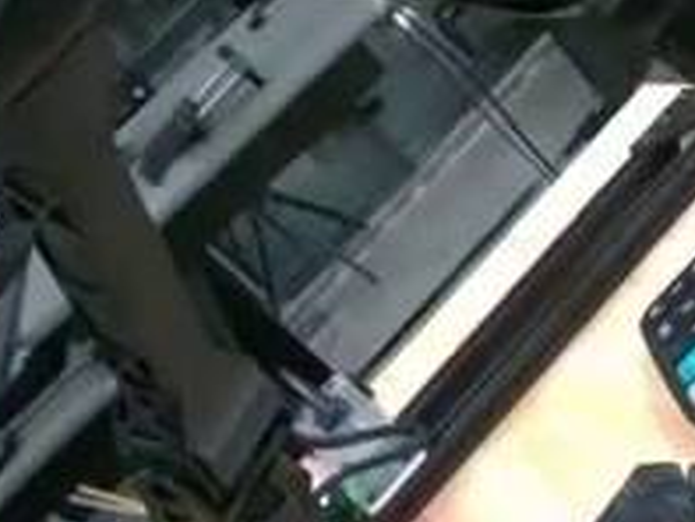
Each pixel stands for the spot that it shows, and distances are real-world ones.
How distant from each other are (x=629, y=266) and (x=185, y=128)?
609mm

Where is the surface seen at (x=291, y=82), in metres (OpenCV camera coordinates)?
(-0.046, -0.169, 1.139)

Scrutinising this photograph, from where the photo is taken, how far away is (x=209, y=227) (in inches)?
44.24

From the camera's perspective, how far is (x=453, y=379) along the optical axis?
2.368 feet

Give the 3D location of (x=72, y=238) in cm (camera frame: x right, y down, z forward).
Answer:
(-10.8, -0.9, 50.3)

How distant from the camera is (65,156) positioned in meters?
0.476

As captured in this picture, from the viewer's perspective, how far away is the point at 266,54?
127.3 cm

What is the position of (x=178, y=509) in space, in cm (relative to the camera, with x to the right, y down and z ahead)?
(-8.5, 13.1, 62.5)

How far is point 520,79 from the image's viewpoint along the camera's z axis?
12.103ft

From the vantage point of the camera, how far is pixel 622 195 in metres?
0.727

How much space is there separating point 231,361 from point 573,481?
188 millimetres

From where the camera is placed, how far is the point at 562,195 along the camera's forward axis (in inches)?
32.12

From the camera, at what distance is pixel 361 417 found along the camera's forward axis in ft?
2.517

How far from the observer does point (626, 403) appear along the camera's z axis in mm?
594
